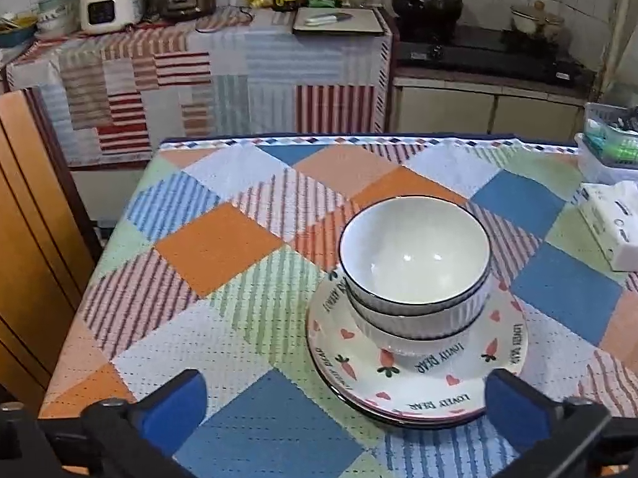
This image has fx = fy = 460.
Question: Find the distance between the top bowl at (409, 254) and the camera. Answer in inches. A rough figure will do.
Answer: Depth: 15 inches.

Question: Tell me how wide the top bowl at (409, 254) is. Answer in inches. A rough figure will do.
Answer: That'd be about 5 inches.

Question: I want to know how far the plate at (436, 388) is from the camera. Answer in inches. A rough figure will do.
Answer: Somewhere near 15 inches.

